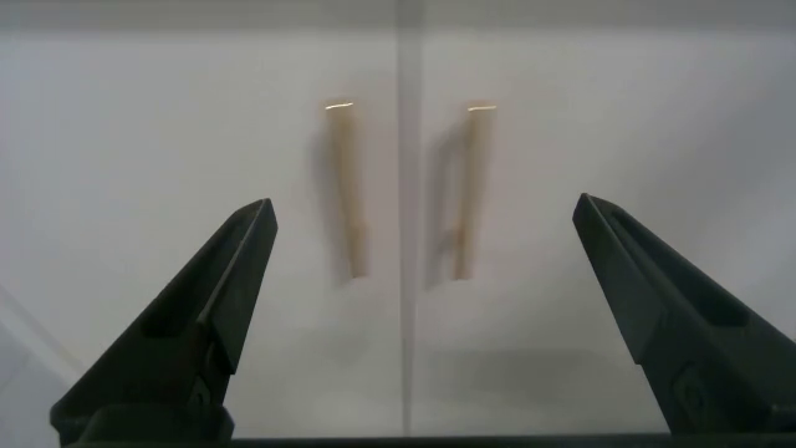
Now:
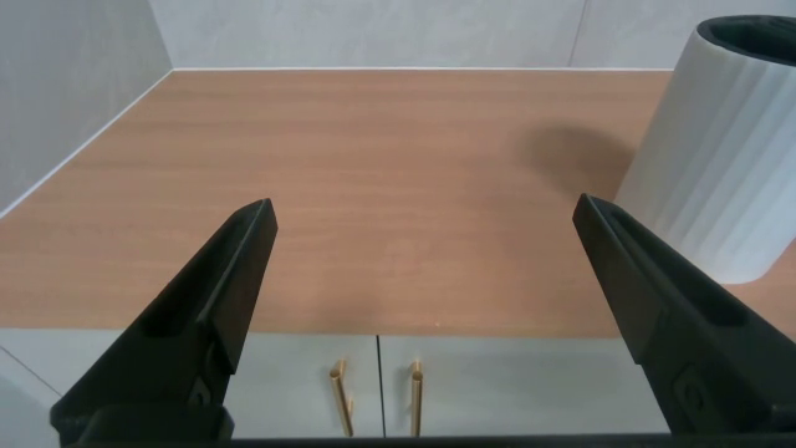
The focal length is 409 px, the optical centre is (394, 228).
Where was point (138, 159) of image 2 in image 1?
out of view
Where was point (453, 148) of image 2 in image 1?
out of view
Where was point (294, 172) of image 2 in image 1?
out of view
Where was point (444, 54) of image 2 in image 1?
out of view
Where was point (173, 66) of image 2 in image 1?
out of view
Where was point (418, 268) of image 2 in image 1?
out of view
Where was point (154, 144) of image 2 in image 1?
out of view
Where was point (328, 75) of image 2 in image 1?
out of view
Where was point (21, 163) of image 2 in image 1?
out of view
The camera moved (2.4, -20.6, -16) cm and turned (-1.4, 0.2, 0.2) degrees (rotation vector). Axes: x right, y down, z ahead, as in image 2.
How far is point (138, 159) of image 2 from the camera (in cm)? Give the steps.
Same point in image 1: out of view, so can't triangulate
Estimated depth ~ 49.7 cm
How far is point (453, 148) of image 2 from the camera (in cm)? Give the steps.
Same point in image 1: out of view, so can't triangulate
Estimated depth ~ 52.3 cm
